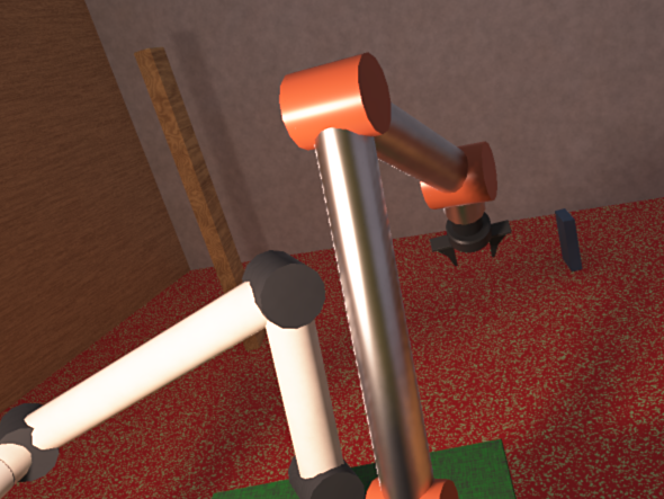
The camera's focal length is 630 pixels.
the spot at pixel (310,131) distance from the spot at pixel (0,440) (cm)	66
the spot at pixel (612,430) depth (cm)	193
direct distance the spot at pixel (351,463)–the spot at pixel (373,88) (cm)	181
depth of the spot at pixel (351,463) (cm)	217
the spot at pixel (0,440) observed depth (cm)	91
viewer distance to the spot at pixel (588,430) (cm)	197
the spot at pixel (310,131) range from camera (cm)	60
